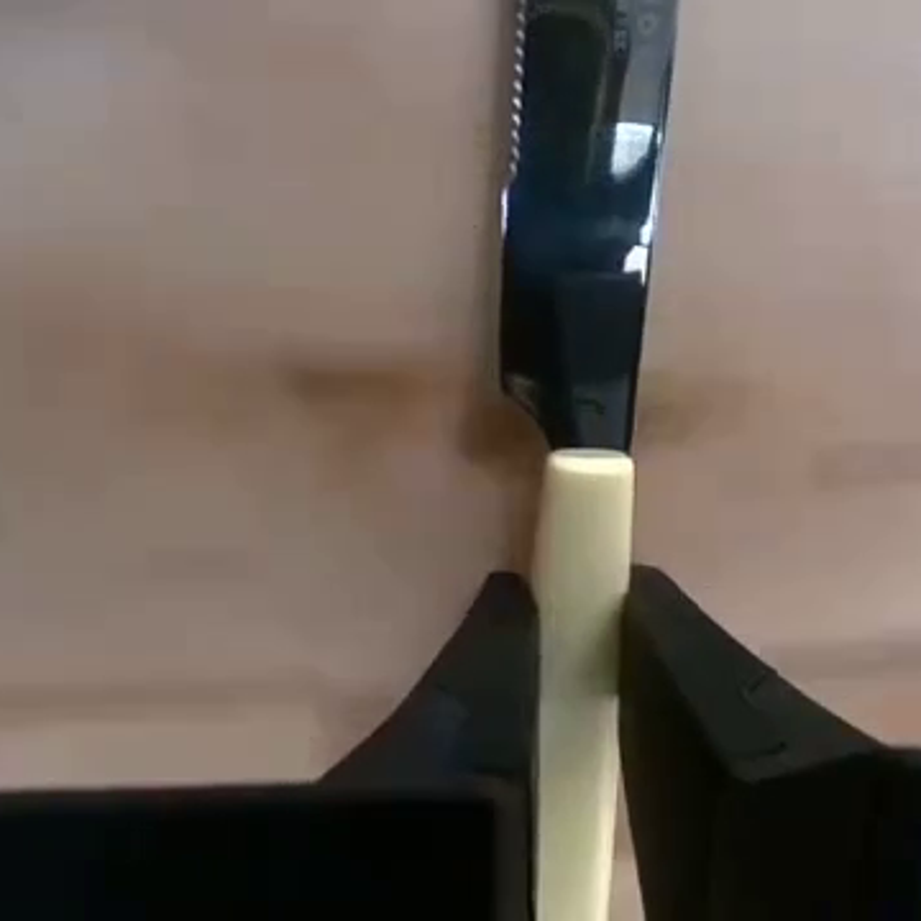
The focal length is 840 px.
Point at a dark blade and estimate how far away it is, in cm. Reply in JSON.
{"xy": [594, 42], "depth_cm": 8.5}
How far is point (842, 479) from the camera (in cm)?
11.7
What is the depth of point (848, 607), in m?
0.128
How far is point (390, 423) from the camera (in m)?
0.099
